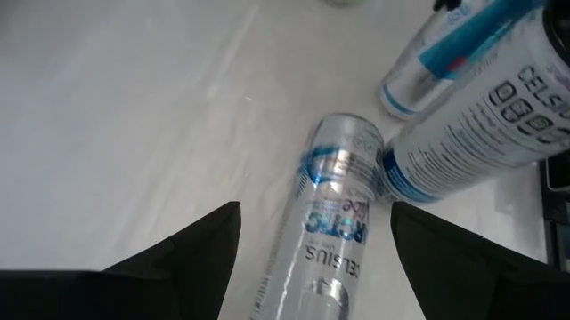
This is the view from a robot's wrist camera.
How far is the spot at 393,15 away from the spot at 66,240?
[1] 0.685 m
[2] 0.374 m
[2]
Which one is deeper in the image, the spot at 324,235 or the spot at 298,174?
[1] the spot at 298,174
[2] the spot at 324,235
[1]
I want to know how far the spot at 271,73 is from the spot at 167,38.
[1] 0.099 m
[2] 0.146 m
[1]
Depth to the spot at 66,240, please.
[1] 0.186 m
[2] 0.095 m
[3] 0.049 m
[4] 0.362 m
[1]
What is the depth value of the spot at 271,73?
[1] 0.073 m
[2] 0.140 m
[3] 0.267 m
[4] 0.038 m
[3]
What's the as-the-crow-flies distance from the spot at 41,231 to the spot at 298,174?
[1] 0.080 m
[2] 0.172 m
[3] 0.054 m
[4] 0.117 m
[2]
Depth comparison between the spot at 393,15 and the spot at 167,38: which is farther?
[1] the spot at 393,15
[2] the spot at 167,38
[1]
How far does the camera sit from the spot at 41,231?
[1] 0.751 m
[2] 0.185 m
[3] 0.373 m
[2]
